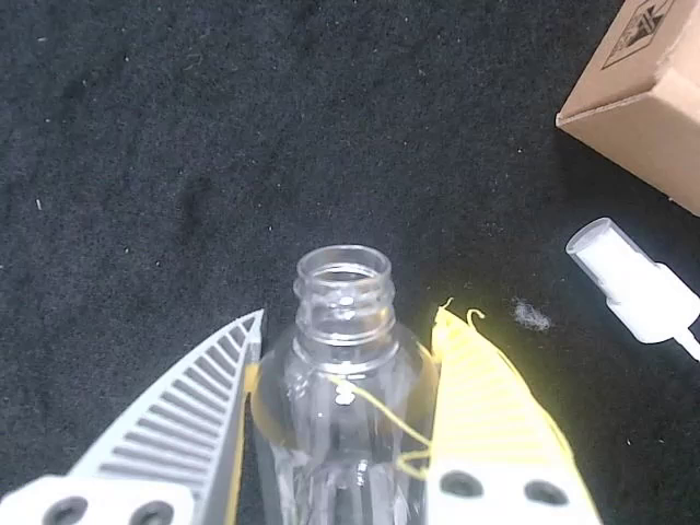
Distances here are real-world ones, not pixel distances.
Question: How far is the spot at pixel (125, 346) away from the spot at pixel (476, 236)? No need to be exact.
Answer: 5 in

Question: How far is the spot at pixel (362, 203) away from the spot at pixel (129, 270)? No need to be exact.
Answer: 3 in

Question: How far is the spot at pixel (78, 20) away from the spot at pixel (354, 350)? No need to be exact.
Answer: 6 in

